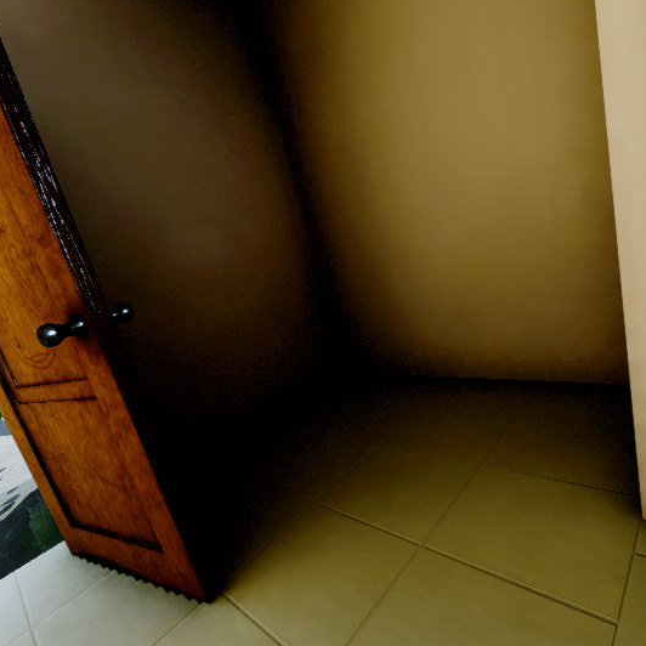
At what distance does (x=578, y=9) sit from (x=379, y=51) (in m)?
0.95

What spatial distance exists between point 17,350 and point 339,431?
1569 millimetres

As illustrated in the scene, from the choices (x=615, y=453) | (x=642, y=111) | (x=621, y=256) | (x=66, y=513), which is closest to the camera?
(x=642, y=111)

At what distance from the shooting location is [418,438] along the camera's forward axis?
1.93m

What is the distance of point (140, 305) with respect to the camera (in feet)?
6.91

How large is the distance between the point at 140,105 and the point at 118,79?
5.6 inches

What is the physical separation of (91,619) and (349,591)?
0.95 m

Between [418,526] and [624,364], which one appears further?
[624,364]

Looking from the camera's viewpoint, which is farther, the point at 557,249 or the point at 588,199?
the point at 557,249

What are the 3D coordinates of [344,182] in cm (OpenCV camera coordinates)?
(14, -93, 267)

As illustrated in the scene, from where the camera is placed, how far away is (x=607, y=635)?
88 cm

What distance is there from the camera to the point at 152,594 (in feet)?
4.43

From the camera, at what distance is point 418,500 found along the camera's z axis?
4.87 feet

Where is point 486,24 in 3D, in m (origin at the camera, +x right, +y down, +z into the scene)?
(0.75, -1.36, 1.89)

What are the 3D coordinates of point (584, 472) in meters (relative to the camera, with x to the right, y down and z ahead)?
(0.95, 0.55, 1.41)

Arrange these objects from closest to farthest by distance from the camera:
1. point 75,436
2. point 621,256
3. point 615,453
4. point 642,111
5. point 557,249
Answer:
point 642,111
point 621,256
point 75,436
point 615,453
point 557,249

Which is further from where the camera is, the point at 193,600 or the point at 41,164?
the point at 193,600

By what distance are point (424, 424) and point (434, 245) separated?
3.47 feet

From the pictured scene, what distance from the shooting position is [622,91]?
94 centimetres

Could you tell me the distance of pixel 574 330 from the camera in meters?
2.01

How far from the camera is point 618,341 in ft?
6.24

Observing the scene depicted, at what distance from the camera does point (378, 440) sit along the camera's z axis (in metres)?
2.02

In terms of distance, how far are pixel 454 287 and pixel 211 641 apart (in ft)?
6.75
